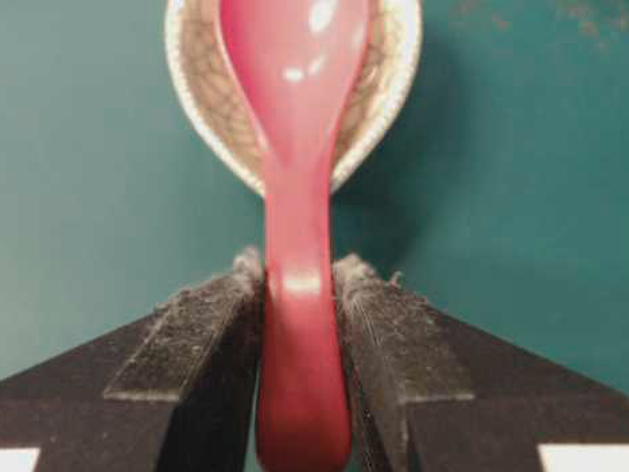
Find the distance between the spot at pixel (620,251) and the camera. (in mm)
216 mm.
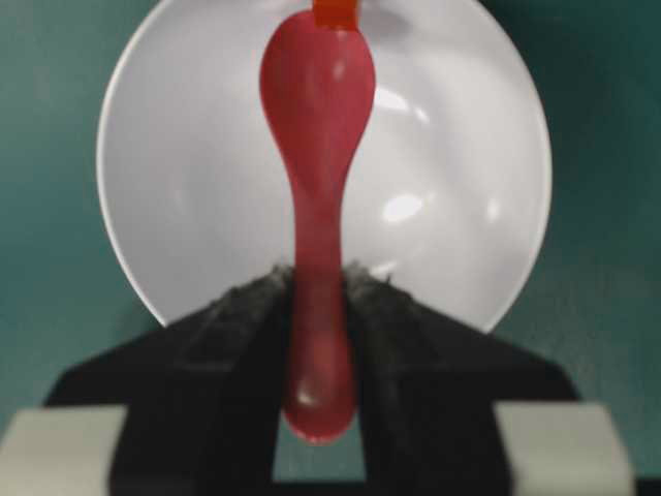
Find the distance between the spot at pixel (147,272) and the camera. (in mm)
243 mm.
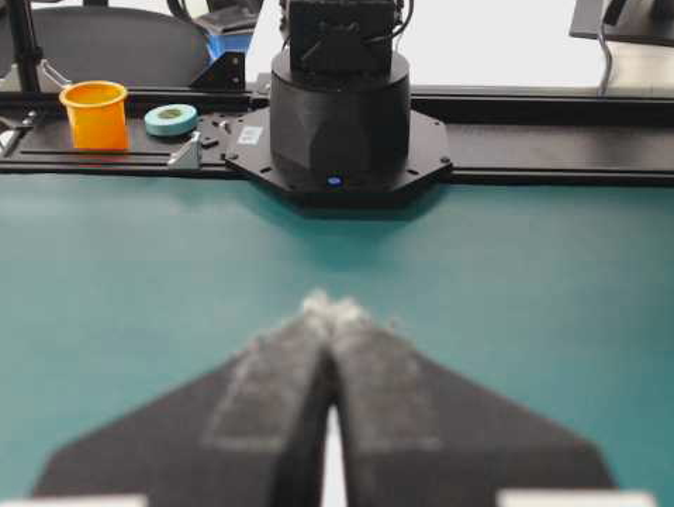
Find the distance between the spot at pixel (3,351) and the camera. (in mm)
601 mm.
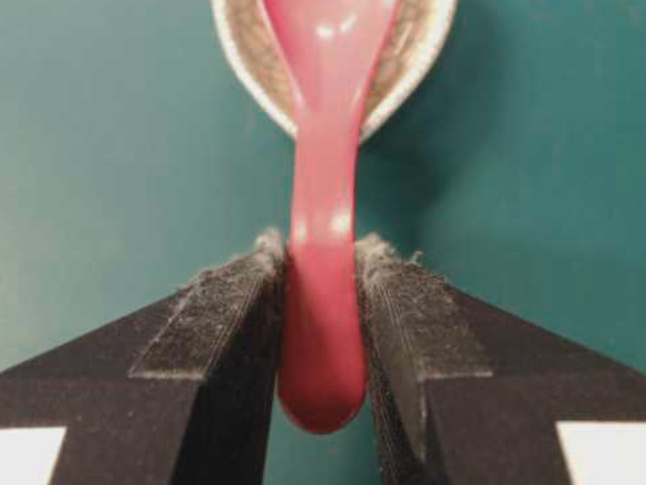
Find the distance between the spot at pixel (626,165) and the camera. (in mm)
227 mm.
